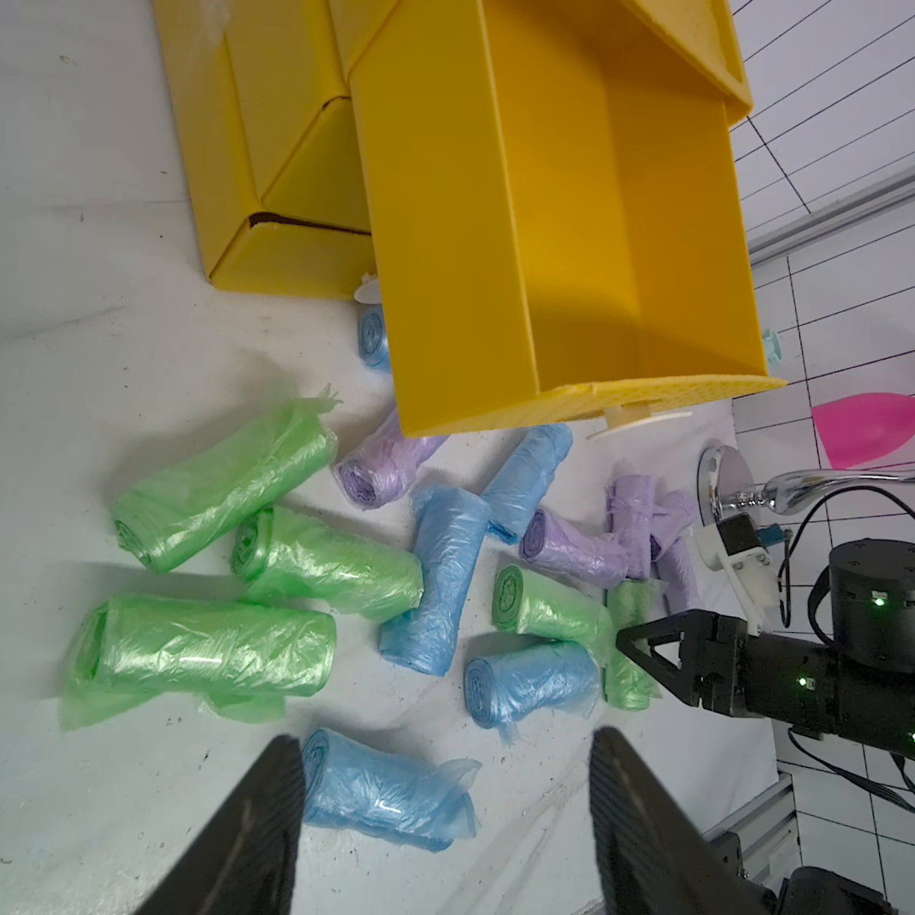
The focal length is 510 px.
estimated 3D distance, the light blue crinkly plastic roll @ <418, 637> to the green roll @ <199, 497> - 0.144 m
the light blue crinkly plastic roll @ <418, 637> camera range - 0.301 m
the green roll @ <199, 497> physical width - 0.035 m
